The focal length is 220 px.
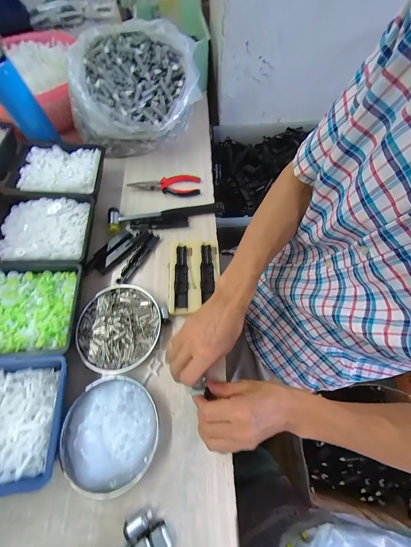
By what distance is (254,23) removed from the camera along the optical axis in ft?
1.602

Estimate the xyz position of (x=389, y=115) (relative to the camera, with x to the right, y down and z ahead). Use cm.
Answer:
(17.2, -14.8, 20.2)

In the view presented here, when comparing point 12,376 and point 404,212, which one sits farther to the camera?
point 12,376

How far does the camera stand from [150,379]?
33.8 centimetres

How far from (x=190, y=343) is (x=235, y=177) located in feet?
1.889

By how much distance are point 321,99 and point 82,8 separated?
1036 millimetres

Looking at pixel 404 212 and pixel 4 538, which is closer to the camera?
pixel 404 212

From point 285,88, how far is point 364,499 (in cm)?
108.2

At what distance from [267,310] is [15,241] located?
1.574 ft

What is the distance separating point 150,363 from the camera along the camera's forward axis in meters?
0.344

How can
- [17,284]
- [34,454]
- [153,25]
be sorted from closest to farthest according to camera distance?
[34,454] < [17,284] < [153,25]

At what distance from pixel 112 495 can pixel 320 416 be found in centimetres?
27.6

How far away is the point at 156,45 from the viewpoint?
0.472 m

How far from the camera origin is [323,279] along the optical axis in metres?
0.338

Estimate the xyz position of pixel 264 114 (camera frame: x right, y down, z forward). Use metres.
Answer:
(0.176, -0.480, 0.652)

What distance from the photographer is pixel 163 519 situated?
10.81 inches

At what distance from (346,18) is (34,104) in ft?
2.429

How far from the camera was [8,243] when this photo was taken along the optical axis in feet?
1.229

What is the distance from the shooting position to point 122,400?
31.3 centimetres

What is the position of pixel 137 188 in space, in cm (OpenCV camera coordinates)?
(-15.4, -19.2, 48.9)

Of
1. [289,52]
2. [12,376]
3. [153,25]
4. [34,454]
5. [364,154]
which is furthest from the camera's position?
[289,52]

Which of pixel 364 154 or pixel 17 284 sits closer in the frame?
pixel 364 154

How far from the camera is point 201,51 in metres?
0.523
